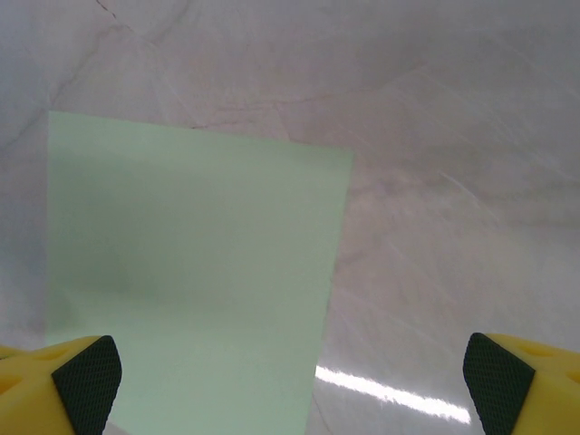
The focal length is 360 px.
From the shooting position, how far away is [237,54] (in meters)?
0.16

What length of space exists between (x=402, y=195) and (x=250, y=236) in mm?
72

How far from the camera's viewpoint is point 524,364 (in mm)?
71

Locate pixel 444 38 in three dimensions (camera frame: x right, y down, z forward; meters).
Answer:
(0.057, -0.065, 0.127)

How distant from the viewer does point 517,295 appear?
12.8 centimetres

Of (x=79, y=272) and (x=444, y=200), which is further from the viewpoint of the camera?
(x=79, y=272)

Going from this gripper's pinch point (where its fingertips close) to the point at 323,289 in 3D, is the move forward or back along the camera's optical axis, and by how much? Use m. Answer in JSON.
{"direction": "forward", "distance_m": 0.065}

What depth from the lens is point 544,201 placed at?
0.399 ft

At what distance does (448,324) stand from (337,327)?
45 millimetres

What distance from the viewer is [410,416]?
0.489 ft

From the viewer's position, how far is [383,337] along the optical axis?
15.0 centimetres

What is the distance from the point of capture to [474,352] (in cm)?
8.9

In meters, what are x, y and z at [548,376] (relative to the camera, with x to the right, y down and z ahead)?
(0.049, 0.030, 0.066)

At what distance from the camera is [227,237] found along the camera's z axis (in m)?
0.17

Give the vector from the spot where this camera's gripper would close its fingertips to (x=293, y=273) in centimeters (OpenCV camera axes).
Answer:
(0.2, -1.0, 7.0)

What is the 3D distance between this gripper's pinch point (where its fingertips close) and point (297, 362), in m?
0.08

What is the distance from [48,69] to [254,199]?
158 millimetres

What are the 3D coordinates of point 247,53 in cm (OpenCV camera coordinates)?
(-1.7, -7.4, 15.9)

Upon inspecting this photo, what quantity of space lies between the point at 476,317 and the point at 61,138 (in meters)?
0.24

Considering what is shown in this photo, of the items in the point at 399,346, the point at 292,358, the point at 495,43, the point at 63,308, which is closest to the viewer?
the point at 495,43

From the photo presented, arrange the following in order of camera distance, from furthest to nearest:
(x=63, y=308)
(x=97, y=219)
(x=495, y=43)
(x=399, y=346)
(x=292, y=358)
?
(x=63, y=308) → (x=97, y=219) → (x=292, y=358) → (x=399, y=346) → (x=495, y=43)

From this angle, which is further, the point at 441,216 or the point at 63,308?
the point at 63,308

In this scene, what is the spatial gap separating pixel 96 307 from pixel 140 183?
0.09 meters

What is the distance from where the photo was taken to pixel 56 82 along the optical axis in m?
0.21

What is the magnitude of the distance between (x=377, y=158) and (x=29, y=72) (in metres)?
0.22

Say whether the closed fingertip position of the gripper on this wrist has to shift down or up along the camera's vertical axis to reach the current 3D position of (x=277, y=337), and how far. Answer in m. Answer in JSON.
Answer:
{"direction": "down", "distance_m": 0.022}
